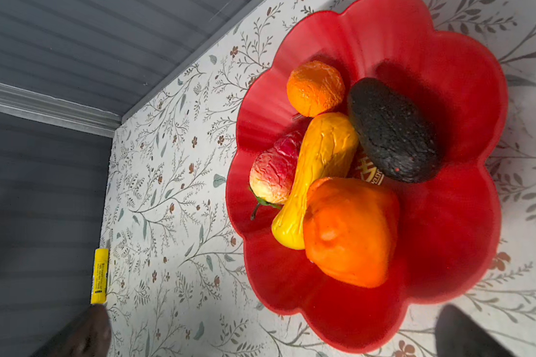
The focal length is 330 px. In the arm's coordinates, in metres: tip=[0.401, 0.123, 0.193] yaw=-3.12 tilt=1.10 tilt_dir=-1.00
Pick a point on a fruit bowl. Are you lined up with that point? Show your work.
Fruit bowl: pixel (379, 40)
Spot straight below the gripper: (470, 298)
Gap right in the picture ~ -0.019 m
Gap up in the picture ~ 0.183 m
Picture right, in the arm's axes = (cos(yaw), sin(yaw)) = (cos(-3.12), sin(-3.12)) = (-1.000, -0.022)
Picture up, in the arm's axes = (-sin(yaw), cos(yaw)) = (0.022, -1.000)
Move = gap right * picture right + gap up * picture up = -0.019 * (-1.000, -0.022) + 0.183 * (0.022, -1.000) = (0.023, -0.183) m
New position = tip + move = (0.401, 0.123) + (0.023, -0.183) = (0.424, -0.060) m
Distance to move = sqrt(0.023**2 + (-0.183)**2) = 0.184 m
Lined up (within 0.02 m)? 0.184 >= 0.02, so no
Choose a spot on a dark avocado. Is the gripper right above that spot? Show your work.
Dark avocado: pixel (392, 127)
Spot straight below the gripper: (470, 298)
Gap right in the picture ~ -0.012 m
Gap up in the picture ~ 0.101 m
Picture right, in the arm's axes = (cos(yaw), sin(yaw)) = (cos(-3.12), sin(-3.12)) = (-1.000, -0.022)
Picture up, in the arm's axes = (-sin(yaw), cos(yaw)) = (0.022, -1.000)
Move = gap right * picture right + gap up * picture up = -0.012 * (-1.000, -0.022) + 0.101 * (0.022, -1.000) = (0.014, -0.101) m
New position = tip + move = (0.401, 0.123) + (0.014, -0.101) = (0.415, 0.022) m
Distance to move = sqrt(0.014**2 + (-0.101)**2) = 0.102 m
Lined up (within 0.02 m)? 0.102 >= 0.02, so no
